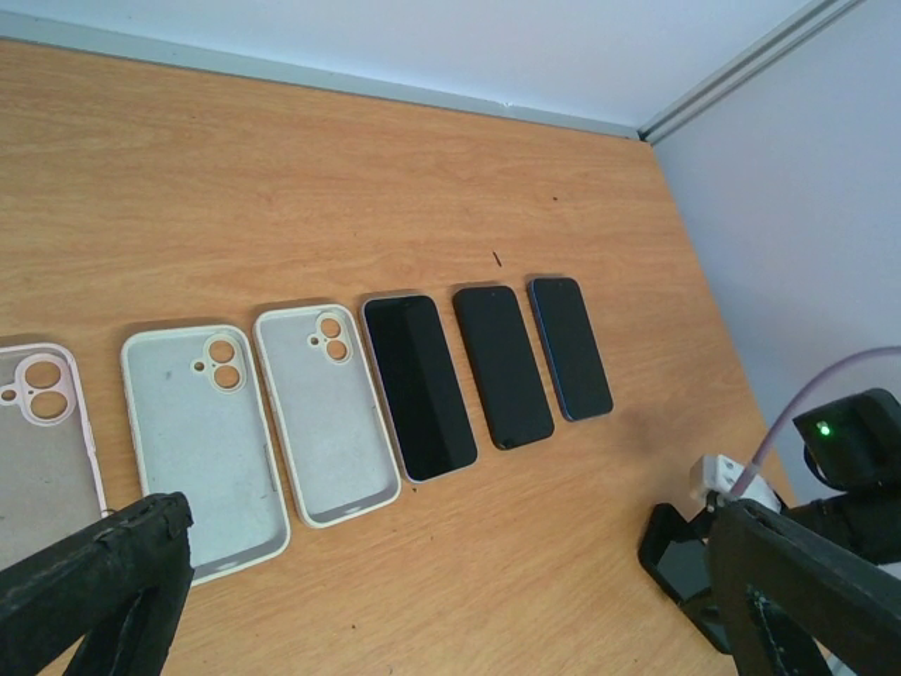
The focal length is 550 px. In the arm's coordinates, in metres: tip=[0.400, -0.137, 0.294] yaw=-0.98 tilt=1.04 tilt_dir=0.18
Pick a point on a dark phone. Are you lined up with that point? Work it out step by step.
Dark phone: at (432, 433)
Spot straight below the gripper: (166, 575)
Error right in the image ≈ 0.168 m
Error up in the image ≈ 0.108 m
Image right, in the arm's axes = (cos(yaw), sin(yaw)) = (cos(-0.98), sin(-0.98)) = (0.557, -0.830)
Image up, in the arm's axes = (-sin(yaw), cos(yaw)) = (0.830, 0.557)
Move = error right × image right + error up × image up = 0.168 × (0.557, -0.830) + 0.108 × (0.830, 0.557) = (0.183, -0.079) m
New position = tip + move = (0.400, -0.137) + (0.183, -0.079) = (0.583, -0.216) m
Distance to move = √(0.183² + (-0.079)²) = 0.199 m
Lined up (within 0.02 m)? 0.199 ≥ 0.02, so no
